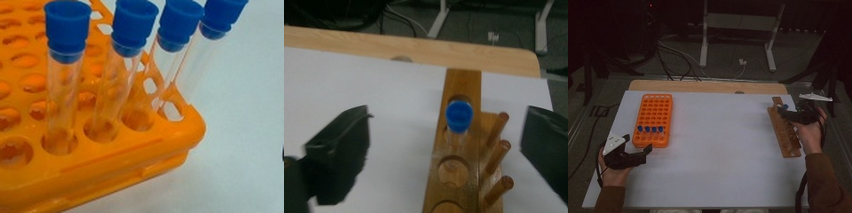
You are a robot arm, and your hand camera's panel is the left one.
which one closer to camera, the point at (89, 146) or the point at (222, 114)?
the point at (89, 146)

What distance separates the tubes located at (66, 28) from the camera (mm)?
94 mm

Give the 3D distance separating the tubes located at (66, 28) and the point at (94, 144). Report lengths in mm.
73 mm

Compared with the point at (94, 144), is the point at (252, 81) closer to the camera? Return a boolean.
false

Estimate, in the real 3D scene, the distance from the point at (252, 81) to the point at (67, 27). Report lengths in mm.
247 mm

